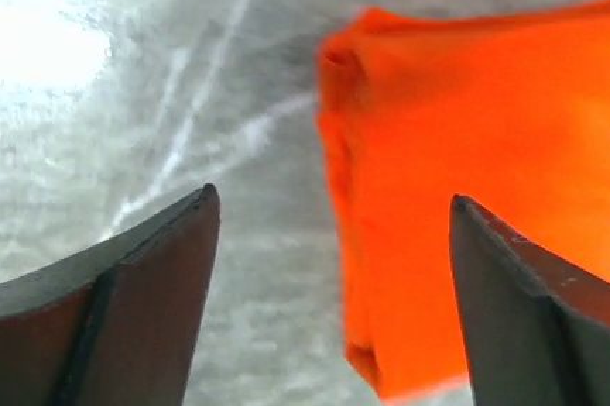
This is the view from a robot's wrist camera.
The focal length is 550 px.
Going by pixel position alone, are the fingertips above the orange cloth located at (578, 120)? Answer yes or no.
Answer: no
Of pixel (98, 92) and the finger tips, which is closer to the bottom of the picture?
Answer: the finger tips
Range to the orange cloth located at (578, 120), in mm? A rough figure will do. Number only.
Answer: 245
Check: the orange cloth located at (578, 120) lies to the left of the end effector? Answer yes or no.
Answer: no
